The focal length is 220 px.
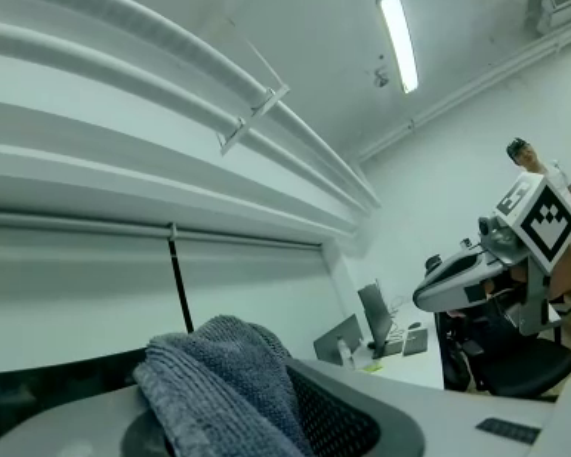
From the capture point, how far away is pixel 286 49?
1782 mm

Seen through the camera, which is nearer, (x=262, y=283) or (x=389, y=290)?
(x=262, y=283)

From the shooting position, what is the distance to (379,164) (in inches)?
124.02

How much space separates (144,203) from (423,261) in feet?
10.002

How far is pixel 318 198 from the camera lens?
7.289 feet

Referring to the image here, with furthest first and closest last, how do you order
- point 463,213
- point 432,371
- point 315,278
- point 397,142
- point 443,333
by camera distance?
point 397,142
point 463,213
point 315,278
point 443,333
point 432,371

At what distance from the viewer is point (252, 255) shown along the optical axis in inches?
59.06

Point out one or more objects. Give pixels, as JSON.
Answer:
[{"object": "cloth", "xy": [230, 414]}]

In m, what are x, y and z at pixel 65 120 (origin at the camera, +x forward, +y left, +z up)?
(0.532, 0.745, 0.405)

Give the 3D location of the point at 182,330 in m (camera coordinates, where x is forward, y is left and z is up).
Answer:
(0.845, 0.444, -0.444)

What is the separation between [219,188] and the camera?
4.146ft

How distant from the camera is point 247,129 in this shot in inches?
38.13

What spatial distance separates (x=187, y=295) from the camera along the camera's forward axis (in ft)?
3.130

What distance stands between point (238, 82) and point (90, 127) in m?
0.577

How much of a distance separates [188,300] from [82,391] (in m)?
0.723

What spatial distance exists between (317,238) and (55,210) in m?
2.058

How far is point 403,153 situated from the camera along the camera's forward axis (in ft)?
9.847

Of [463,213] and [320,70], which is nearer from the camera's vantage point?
[320,70]
